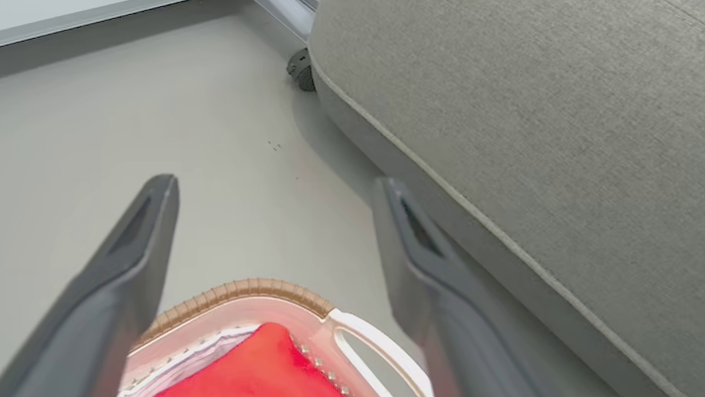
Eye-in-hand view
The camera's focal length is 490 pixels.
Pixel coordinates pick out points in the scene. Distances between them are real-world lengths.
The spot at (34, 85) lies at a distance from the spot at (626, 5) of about 0.60 m.
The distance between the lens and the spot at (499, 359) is 0.07 m.
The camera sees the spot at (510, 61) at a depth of 0.38 m.
